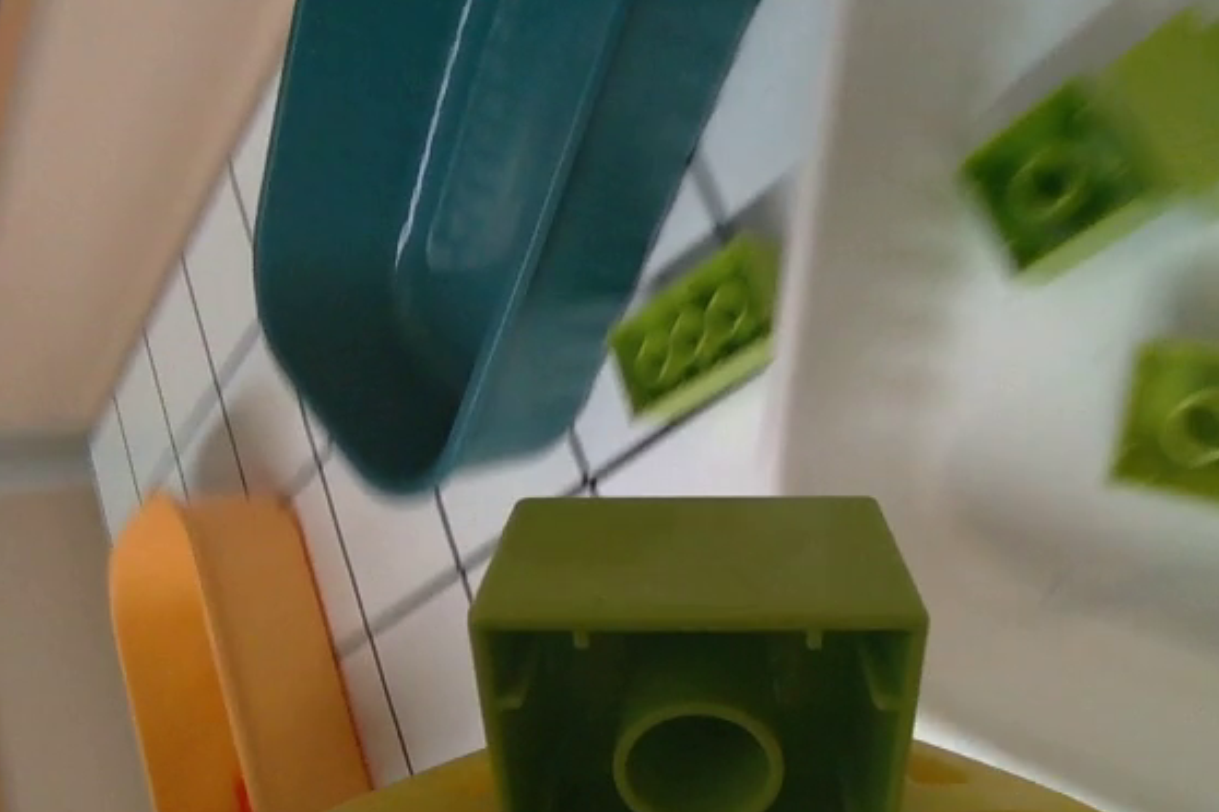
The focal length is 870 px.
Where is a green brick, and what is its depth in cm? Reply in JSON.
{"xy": [693, 341], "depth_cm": 26.7}
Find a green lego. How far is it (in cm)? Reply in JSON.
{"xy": [700, 666], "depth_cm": 7.0}
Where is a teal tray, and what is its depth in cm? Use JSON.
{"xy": [494, 101], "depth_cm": 34.3}
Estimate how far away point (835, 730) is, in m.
0.074
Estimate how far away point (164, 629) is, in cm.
55.8
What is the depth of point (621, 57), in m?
0.226
